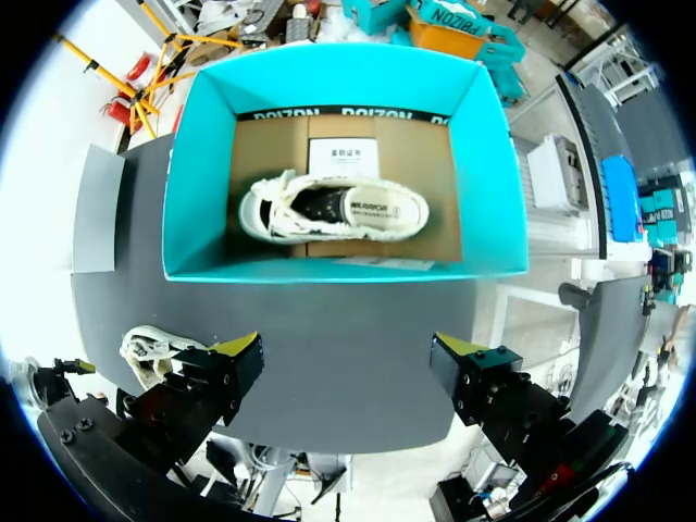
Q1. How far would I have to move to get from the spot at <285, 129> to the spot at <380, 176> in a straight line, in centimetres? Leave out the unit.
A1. 18.2

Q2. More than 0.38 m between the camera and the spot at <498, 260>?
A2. Nope

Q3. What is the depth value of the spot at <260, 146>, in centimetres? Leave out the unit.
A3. 33.9

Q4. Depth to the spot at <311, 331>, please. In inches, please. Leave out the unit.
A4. 13.7

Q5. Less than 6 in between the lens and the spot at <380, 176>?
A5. Nope

